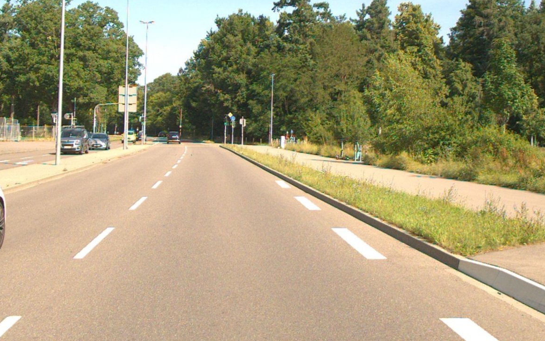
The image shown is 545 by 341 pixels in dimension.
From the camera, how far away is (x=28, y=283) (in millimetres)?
7710

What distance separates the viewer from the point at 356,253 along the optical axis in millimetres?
9878

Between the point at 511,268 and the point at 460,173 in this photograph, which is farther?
the point at 460,173

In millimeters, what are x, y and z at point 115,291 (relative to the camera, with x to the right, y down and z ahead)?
(-1517, 1114, 7323)

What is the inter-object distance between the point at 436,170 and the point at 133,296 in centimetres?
2480

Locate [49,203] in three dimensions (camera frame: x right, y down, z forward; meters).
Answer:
(-4.99, 0.71, 16.84)

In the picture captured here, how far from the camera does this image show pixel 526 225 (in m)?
10.5

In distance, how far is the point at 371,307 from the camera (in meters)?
6.77

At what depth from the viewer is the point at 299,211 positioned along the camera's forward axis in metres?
15.0

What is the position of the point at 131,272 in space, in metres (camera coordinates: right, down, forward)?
(-1.57, 1.08, 8.42)

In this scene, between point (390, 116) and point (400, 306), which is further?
point (390, 116)

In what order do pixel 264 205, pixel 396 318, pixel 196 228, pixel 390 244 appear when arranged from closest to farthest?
pixel 396 318 < pixel 390 244 < pixel 196 228 < pixel 264 205

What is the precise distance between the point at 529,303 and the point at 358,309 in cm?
162

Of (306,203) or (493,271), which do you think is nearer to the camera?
(493,271)

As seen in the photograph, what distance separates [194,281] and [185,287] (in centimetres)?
38

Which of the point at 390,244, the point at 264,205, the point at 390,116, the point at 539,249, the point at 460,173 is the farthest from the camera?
the point at 390,116

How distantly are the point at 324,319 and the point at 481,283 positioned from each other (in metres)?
2.33

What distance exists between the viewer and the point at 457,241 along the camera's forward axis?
387 inches

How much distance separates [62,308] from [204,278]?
1852mm

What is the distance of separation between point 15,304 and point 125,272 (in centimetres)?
180

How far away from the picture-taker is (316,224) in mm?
12942

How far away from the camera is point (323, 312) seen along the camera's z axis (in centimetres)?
663

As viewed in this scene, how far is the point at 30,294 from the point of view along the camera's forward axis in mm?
7123
